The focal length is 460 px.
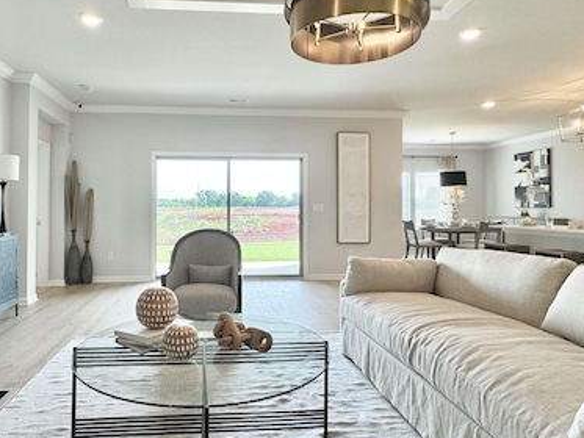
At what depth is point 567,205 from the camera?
937 cm

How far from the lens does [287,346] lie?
94.7 inches

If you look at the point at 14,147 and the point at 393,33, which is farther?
the point at 14,147

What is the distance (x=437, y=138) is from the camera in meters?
10.2

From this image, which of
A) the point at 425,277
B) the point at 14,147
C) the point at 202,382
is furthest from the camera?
the point at 14,147

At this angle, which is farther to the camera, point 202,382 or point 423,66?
point 423,66

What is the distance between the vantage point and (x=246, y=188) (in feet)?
23.1

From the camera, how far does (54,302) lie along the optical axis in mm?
4970

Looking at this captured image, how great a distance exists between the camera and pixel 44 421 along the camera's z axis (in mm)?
2222

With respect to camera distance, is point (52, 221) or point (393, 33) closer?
point (393, 33)

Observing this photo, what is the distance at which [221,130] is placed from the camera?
22.5ft

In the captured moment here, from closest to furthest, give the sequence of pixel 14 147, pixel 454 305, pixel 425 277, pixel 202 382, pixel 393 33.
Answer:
pixel 202 382 < pixel 393 33 < pixel 454 305 < pixel 425 277 < pixel 14 147

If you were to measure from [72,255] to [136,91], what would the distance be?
245 centimetres

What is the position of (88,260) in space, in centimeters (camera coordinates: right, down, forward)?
(-289, 58, 626)

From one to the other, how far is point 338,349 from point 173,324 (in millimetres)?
1607

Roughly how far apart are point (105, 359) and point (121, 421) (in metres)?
0.37

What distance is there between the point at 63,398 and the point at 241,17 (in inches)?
114

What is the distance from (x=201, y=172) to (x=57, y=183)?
81.2 inches

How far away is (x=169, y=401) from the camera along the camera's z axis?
5.49ft

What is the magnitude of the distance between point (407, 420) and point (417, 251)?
20.5 feet

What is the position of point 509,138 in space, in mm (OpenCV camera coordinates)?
(4564, -1750, 10472)

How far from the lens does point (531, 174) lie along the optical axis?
33.2 feet

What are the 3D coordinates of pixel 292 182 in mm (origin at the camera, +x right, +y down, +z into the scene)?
(-36, -585, 7234)
